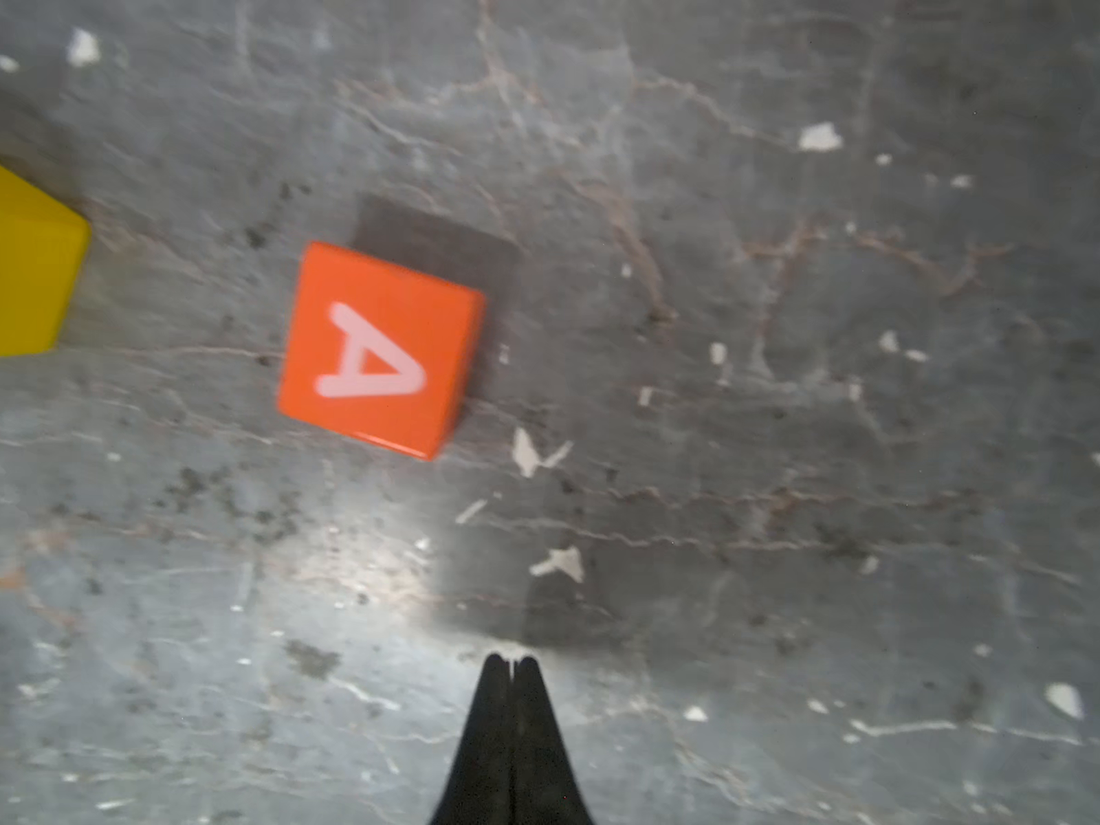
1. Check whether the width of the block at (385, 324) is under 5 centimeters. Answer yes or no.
yes
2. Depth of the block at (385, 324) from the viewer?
Its depth is about 0.078 meters.
